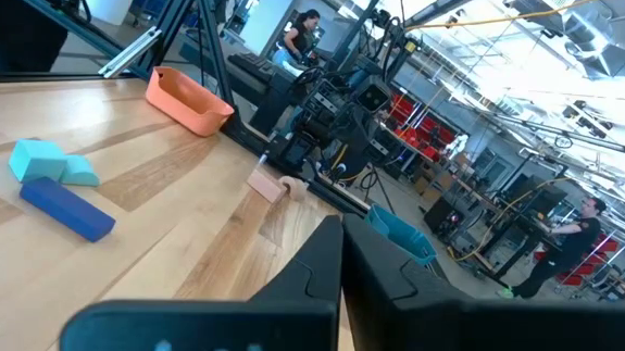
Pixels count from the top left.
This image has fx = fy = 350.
Query: Can you tell me which is farther away, pixel column 3, row 273 or pixel column 326, row 239?
Result: pixel column 3, row 273
Query: What's the range from the camera to pixel column 573, row 182?
Result: approximately 146.2 in
Query: Compared with pixel column 621, row 97, is pixel column 265, row 221 closer to the camera? Return a boolean.
Result: true
Query: So which is further, pixel column 526, row 185 or pixel column 153, row 185?
Result: pixel column 526, row 185
